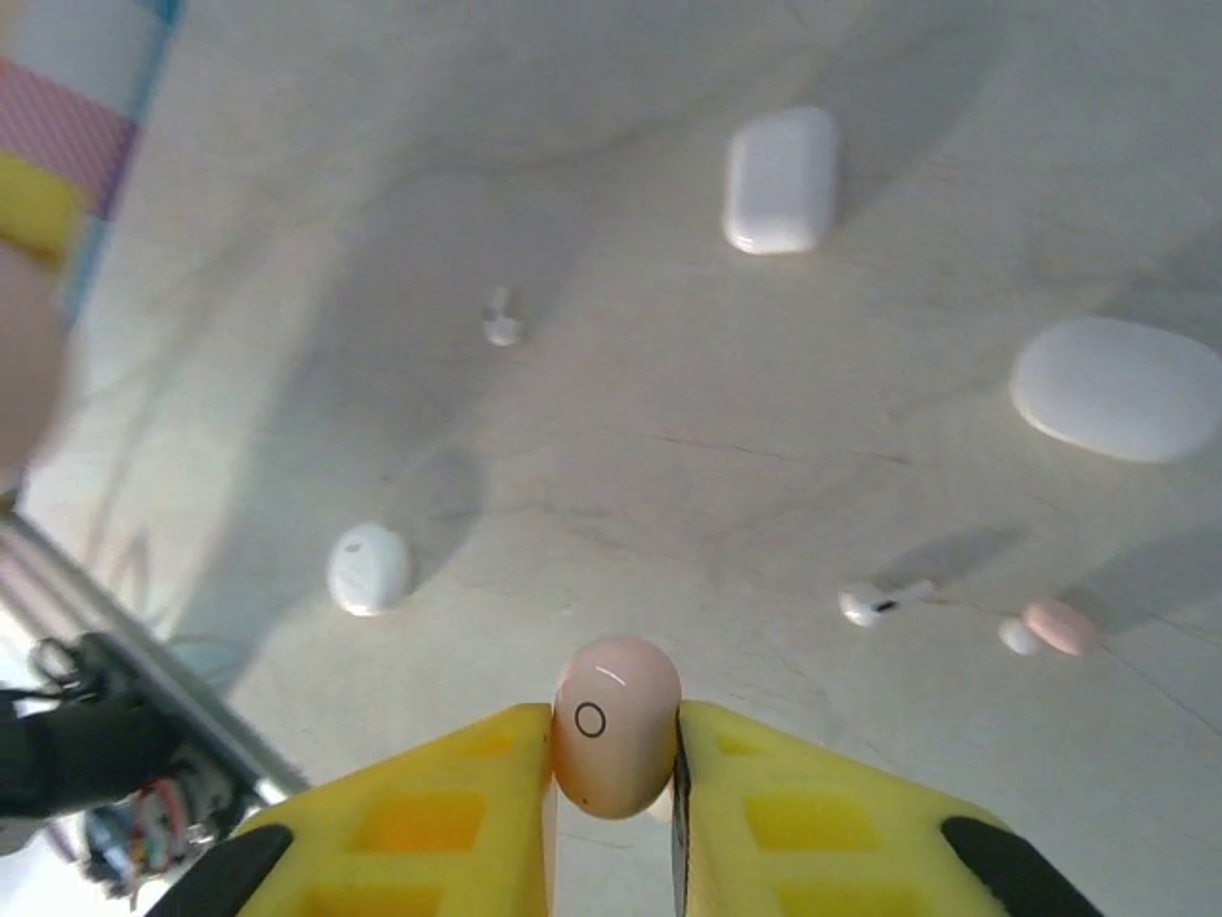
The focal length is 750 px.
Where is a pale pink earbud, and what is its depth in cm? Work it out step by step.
Location: (615, 719)
Edge pixels: (610, 819), (620, 637)
Size in pixels = √((620 - 610)² + (819 - 637)²) = 182 px
Real size ≈ 2.0 cm
Depth = focal length · real size / size in pixels = 750 · 2.0 / 182 = 8.2 cm
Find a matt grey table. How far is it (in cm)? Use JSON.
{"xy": [764, 478], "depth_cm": 31.2}
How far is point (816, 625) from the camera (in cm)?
29.5
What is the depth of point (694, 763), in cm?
7.4
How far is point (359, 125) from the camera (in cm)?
46.4
